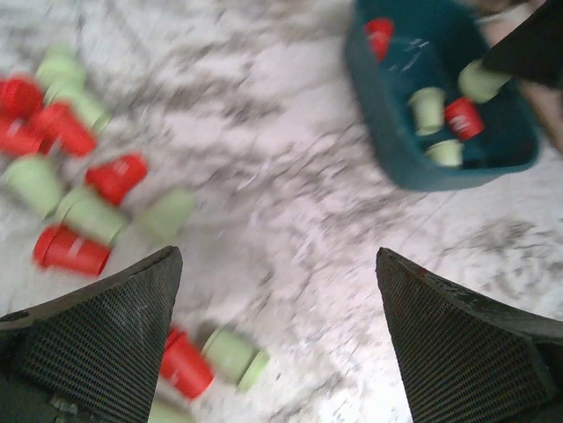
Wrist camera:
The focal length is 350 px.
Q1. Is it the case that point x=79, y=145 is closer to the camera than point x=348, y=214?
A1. Yes

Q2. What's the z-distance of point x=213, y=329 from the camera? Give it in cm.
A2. 26.9

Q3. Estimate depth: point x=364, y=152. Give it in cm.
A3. 37.1

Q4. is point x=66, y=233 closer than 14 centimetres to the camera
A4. No

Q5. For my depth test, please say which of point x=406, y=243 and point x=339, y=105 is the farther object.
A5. point x=339, y=105

